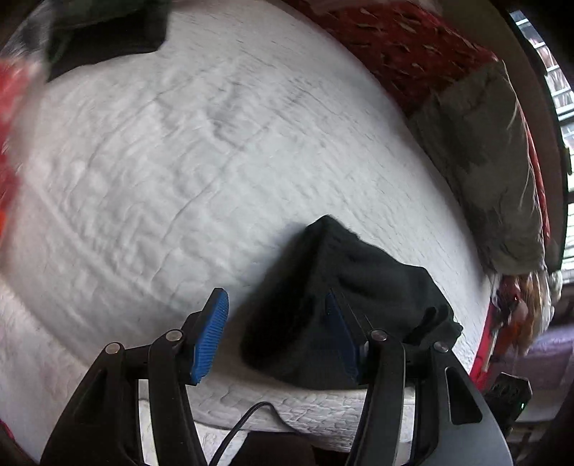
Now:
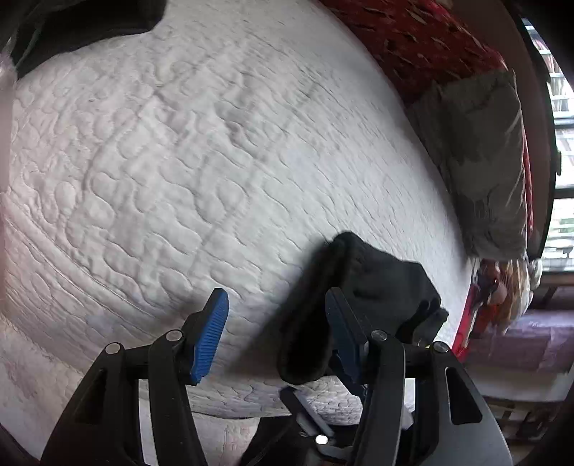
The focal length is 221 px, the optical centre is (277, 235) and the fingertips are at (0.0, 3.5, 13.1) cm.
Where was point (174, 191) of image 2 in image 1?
[159, 171]
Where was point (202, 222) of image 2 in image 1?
[179, 196]
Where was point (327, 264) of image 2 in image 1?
[303, 243]
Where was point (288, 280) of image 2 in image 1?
[262, 262]
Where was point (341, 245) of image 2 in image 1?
[318, 225]
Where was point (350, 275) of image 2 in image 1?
[327, 253]
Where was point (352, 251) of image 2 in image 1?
[328, 228]
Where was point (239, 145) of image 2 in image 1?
[221, 137]
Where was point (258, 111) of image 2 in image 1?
[242, 112]
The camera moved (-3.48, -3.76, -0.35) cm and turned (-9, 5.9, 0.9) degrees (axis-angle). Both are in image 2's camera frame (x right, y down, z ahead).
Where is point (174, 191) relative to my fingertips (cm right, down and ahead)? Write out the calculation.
Same point in image 1: (159, 171)
Lens distortion: too large to triangulate
Depth by eye ≈ 12.1 cm
Right of the camera ≈ -6.2 cm
Down from the camera ≈ -2.6 cm
From the fingertips = (right, down, depth) - fingertips = (-6.2, -2.6, 12.1) - (0.0, 3.5, 13.1) = (-6.2, -6.1, -1.0) cm
Is that point where the fingertips would close? no
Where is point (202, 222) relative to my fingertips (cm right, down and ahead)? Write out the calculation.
Same point in image 1: (179, 196)
Lens distortion: small
With the camera's turn undone = (179, 196) rotated by (9, -5.9, -0.9) degrees = (144, 157)
Parallax in y = 157 - 222 = -65 px
Pixels from centre = 157 - 235 = -78 px
Depth = (focal length × move down - pixels from centre × move ahead) / parallax = (221 × (-3.76) - (-78) × (-0.35)) / (-65) = (-830.96 - 27.3) / (-65) = -858.26 / (-65) = 13.2 cm
Right of the camera = (x - centre x) × depth / focal length = (202 - 277) × 13.2 / 221 = -4.5 cm
Down from the camera = (y - centre y) × depth / focal length = (222 - 235) × 13.2 / 221 = -0.8 cm
From the fingertips = (right, down, depth) - fingertips = (-4.5, -0.8, 13.2) - (0.0, 3.5, 13.1) = (-4.5, -4.3, 0.1) cm
Is that point where the fingertips would close? no
